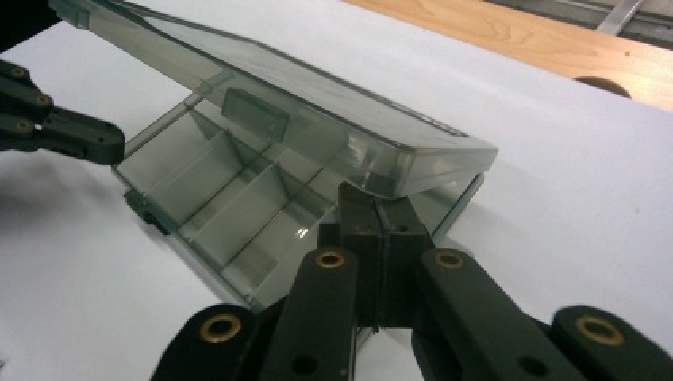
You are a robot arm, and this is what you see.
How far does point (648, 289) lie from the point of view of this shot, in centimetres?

17.6 cm.

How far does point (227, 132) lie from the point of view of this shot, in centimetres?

22.0 cm.

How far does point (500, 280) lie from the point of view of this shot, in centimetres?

18.8 cm.

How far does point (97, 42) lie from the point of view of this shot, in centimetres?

38.1 cm.

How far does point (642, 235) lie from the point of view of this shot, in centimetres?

19.1 cm.

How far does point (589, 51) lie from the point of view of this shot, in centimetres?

30.1 cm.

